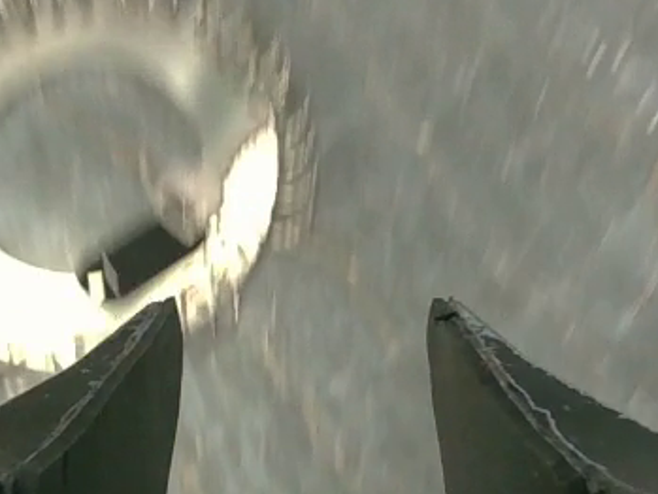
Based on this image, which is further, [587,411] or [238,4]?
[238,4]

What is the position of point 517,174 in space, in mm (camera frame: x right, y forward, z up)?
(69, 301, 27)

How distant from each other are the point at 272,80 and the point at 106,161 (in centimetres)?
6.8

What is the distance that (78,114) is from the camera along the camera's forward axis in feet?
0.981

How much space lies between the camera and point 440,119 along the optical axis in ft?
0.999

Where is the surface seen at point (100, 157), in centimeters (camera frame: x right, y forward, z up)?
(-8.4, 29.6, 3.3)

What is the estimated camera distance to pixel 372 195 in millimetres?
297

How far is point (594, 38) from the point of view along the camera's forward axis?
0.314m

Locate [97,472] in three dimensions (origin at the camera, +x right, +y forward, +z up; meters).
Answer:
(-0.027, 0.095, -0.026)

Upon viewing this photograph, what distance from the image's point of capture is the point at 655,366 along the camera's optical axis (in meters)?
0.289

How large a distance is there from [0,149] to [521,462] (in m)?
0.257

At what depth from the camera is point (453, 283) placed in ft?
0.958

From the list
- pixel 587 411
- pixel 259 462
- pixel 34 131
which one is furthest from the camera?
pixel 34 131

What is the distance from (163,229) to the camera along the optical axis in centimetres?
29.1

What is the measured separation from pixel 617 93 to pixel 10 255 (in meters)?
0.232

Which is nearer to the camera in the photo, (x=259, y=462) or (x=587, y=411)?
(x=587, y=411)

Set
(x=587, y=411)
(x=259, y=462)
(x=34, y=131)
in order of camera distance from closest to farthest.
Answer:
(x=587, y=411) < (x=259, y=462) < (x=34, y=131)

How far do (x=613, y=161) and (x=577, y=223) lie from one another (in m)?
0.028

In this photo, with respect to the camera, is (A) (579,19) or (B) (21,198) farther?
(A) (579,19)

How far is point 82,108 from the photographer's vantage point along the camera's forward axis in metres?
0.300

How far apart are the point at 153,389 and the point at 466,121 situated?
0.678 feet

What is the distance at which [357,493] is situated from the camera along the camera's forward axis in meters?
0.276

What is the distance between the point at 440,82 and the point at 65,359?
0.169 metres
